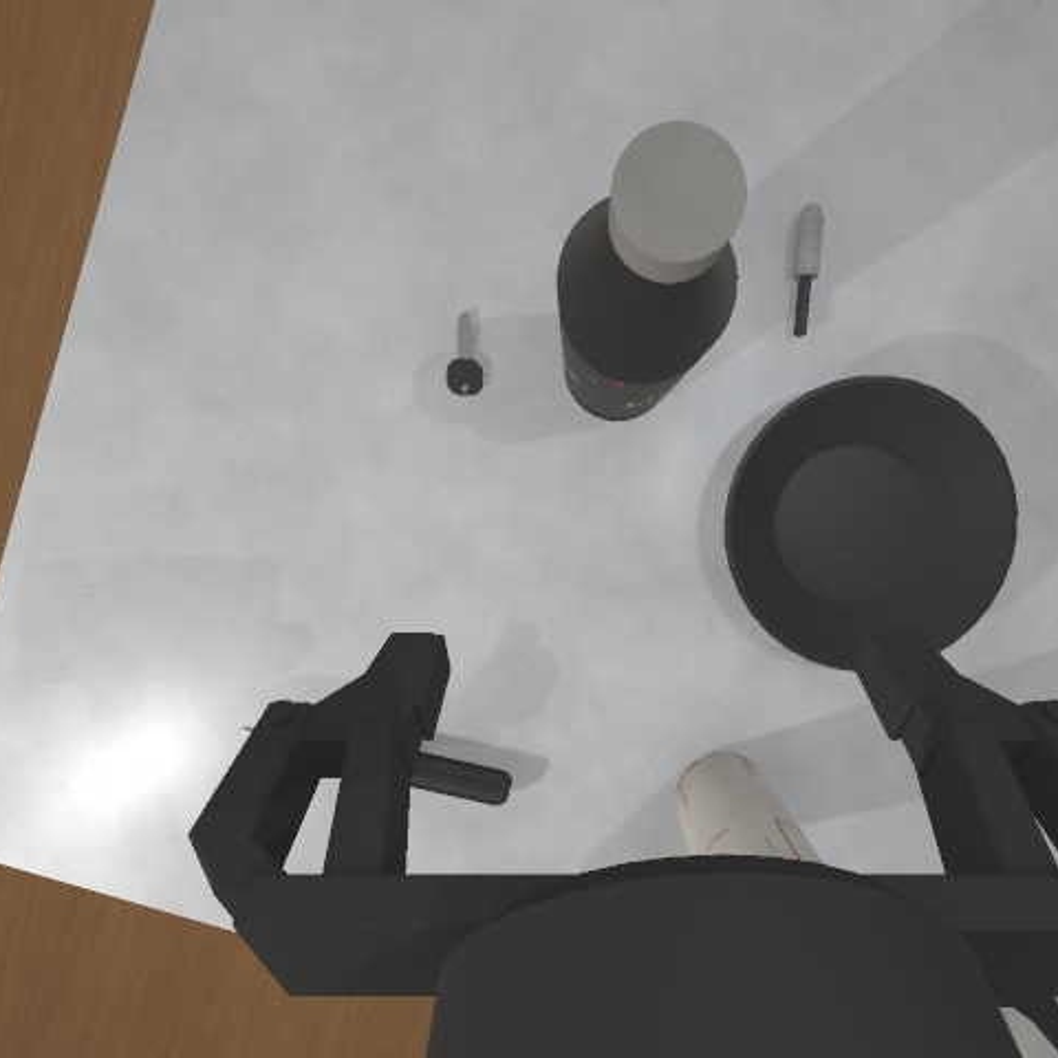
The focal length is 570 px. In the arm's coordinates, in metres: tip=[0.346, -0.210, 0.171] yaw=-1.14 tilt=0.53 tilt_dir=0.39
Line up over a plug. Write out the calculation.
Plug: pixel (807, 261)
Spot straight below the gripper: (603, 549)
Error right in the picture ≈ 0.102 m
Error up in the picture ≈ 0.149 m
Picture right, in the arm's axes = (cos(yaw), sin(yaw)) = (cos(-1.14), sin(-1.14)) = (0.418, -0.909)
Picture up, in the arm's axes = (-sin(yaw), cos(yaw)) = (0.909, 0.418)
Move = error right · picture right + error up · picture up = 0.102 · (0.418, -0.909) + 0.149 · (0.909, 0.418) = (0.178, -0.030) m
Target = tip + move = (0.346, -0.210) + (0.178, -0.030) = (0.524, -0.240) m
Distance to move = √(0.178² + (-0.030)²) = 0.181 m
Lined up to begin with (within 0.02 m)? 0.181 ≥ 0.02, so no
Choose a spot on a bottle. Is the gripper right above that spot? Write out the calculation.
Bottle: pixel (660, 239)
Spot straight below the gripper: (603, 549)
Error right in the picture ≈ 0.003 m
Error up in the picture ≈ 0.088 m
Picture right, in the arm's axes = (cos(yaw), sin(yaw)) = (cos(-1.14), sin(-1.14)) = (0.418, -0.909)
Picture up, in the arm's axes = (-sin(yaw), cos(yaw)) = (0.909, 0.418)
Move = error right · picture right + error up · picture up = 0.003 · (0.418, -0.909) + 0.088 · (0.909, 0.418) = (0.081, 0.034) m
Target = tip + move = (0.346, -0.210) + (0.081, 0.034) = (0.427, -0.176) m
Distance to move = √(0.081² + 0.034²) = 0.088 m
Lined up (within 0.02 m)? 0.088 ≥ 0.02, so no
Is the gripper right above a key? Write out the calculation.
Key: pixel (463, 362)
Spot straight below the gripper: (603, 549)
Error right in the picture ≈ -0.073 m
Error up in the picture ≈ 0.099 m
Picture right, in the arm's axes = (cos(yaw), sin(yaw)) = (cos(-1.14), sin(-1.14)) = (0.418, -0.909)
Picture up, in the arm's axes = (-sin(yaw), cos(yaw)) = (0.909, 0.418)
Move = error right · picture right + error up · picture up = -0.073 · (0.418, -0.909) + 0.099 · (0.909, 0.418) = (0.059, 0.108) m
Target = tip + move = (0.346, -0.210) + (0.059, 0.108) = (0.405, -0.102) m
Distance to move = √(0.059² + 0.108²) = 0.123 m
Lined up (within 0.02 m)? 0.123 ≥ 0.02, so no
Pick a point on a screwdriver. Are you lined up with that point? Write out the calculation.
Screwdriver: pixel (457, 779)
Spot straight below the gripper: (603, 549)
Error right in the picture ≈ -0.078 m
Error up in the picture ≈ -0.118 m
Picture right, in the arm's axes = (cos(yaw), sin(yaw)) = (cos(-1.14), sin(-1.14)) = (0.418, -0.909)
Picture up, in the arm's axes = (-sin(yaw), cos(yaw)) = (0.909, 0.418)
Move = error right · picture right + error up · picture up = -0.078 · (0.418, -0.909) + (-0.118) · (0.909, 0.418) = (-0.140, 0.022) m
Target = tip + move = (0.346, -0.210) + (-0.140, 0.022) = (0.206, -0.188) m
Distance to move = √((-0.140)² + 0.022²) = 0.142 m
Lined up (within 0.02 m)? 0.142 ≥ 0.02, so no
